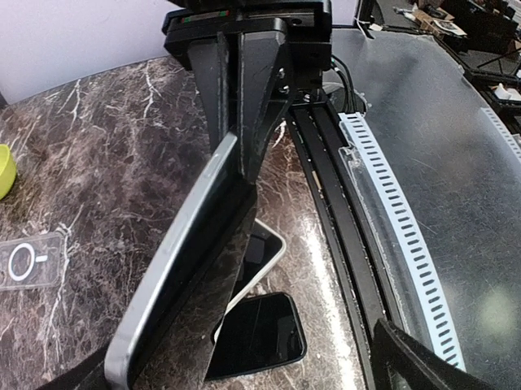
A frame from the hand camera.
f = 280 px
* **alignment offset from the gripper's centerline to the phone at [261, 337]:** Right 5 millimetres, down 139 millimetres.
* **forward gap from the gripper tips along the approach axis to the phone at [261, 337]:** 108 millimetres.
